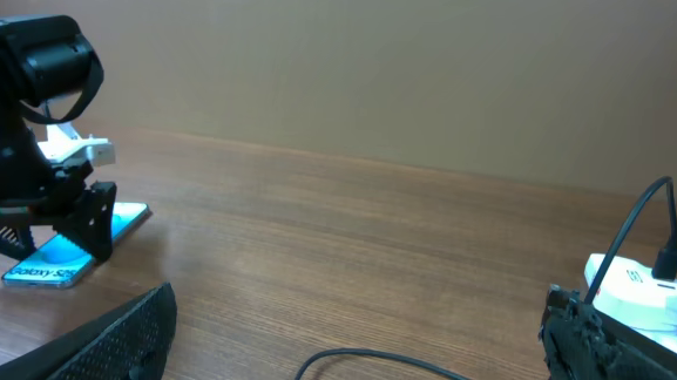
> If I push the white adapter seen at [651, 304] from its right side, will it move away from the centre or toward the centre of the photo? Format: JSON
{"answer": "toward the centre"}
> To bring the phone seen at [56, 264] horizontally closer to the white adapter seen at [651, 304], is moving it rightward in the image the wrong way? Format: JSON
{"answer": "no"}
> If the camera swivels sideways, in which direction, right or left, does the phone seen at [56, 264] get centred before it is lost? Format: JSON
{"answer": "left"}
